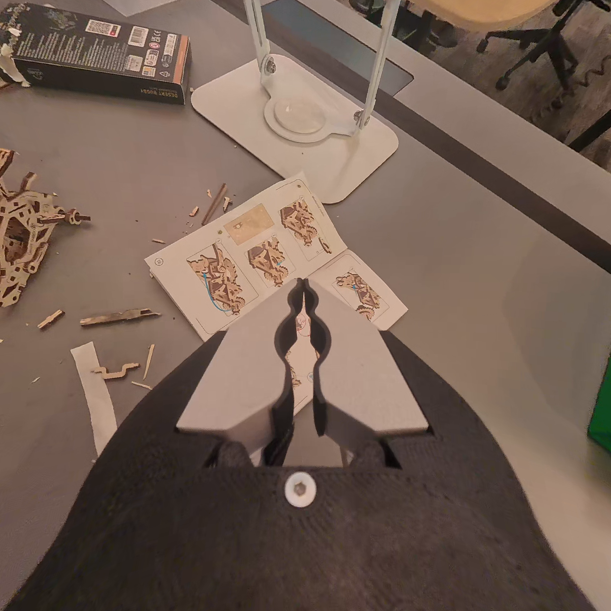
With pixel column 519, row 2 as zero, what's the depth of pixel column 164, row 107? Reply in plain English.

Depth-wise, pixel column 164, row 107 exceeds pixel column 519, row 2 by 15.1 centimeters.

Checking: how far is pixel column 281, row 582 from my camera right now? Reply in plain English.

From where the picture was taken, pixel column 281, row 582 is about 3.9 centimeters away.

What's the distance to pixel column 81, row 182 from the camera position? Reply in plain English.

Relative to the camera, pixel column 81, row 182 sits at a depth of 25.6 centimeters.

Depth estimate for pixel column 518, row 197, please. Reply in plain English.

In camera coordinates, pixel column 518, row 197 has a depth of 34.5 centimeters.

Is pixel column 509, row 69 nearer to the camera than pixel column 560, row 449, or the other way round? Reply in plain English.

Weighing pixel column 560, row 449 against pixel column 509, row 69 for camera distance, the nearer is pixel column 560, row 449.

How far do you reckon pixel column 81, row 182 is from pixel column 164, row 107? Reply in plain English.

From pixel column 81, row 182 to pixel column 164, row 107 it is 13.3 centimeters.

